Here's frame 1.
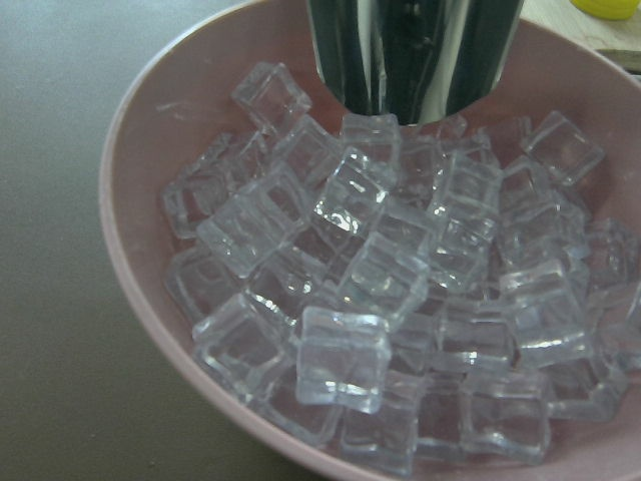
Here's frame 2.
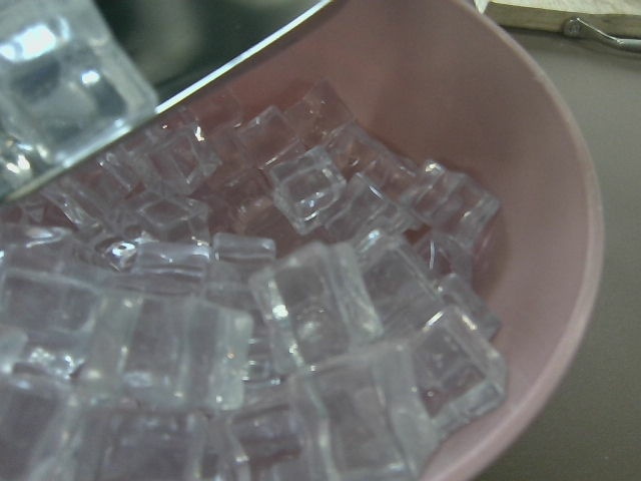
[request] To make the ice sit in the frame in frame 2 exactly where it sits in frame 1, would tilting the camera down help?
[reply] no
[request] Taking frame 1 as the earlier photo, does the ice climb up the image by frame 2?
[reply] yes
